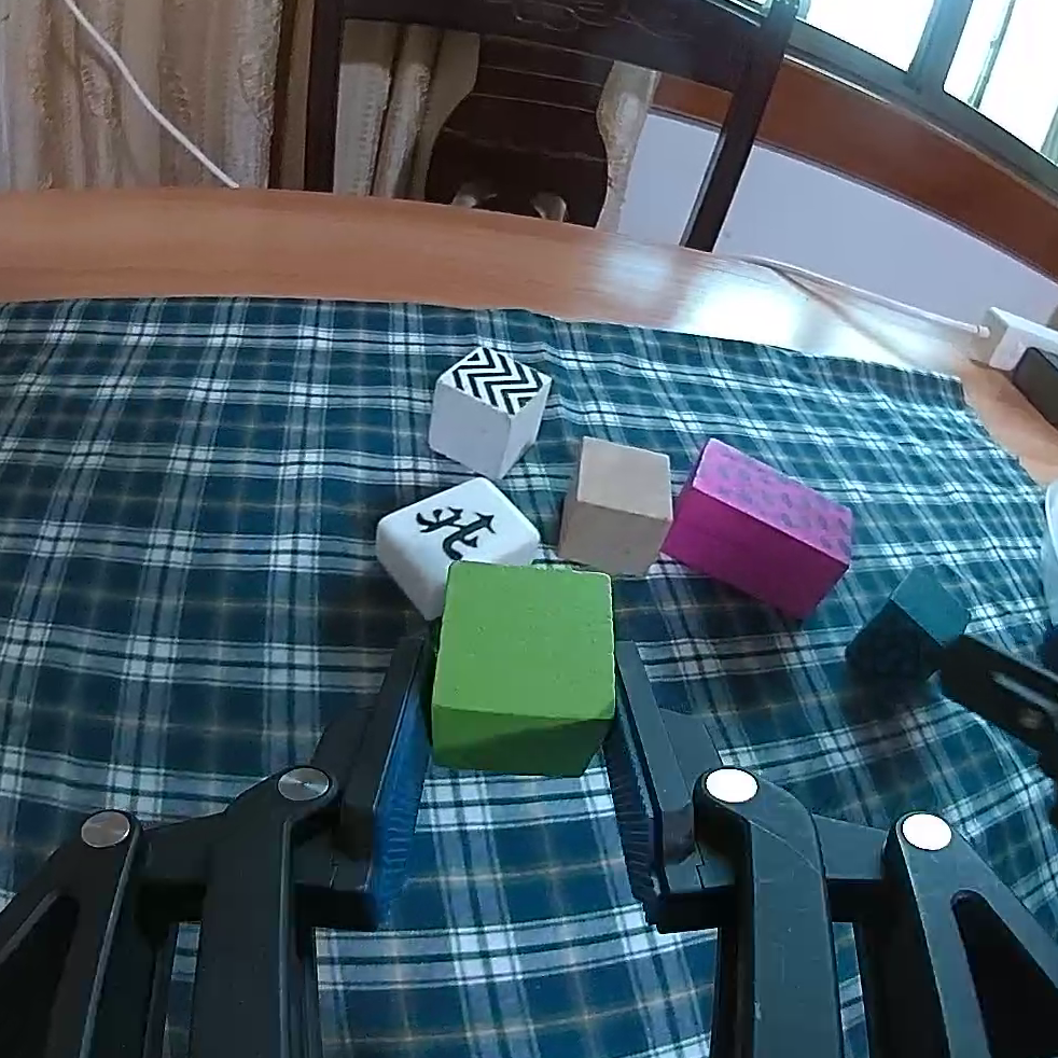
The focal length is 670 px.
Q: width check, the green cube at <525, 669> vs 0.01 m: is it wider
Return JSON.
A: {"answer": true}
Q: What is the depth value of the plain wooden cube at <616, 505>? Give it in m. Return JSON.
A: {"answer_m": 0.193}
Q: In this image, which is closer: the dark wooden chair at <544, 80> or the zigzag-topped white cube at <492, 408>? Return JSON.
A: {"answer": "zigzag-topped white cube"}
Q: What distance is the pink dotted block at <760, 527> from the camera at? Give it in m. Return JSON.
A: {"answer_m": 0.200}
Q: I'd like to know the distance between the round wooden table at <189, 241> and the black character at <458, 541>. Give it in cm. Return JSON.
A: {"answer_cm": 25.7}
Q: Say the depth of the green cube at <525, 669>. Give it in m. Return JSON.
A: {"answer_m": 0.105}
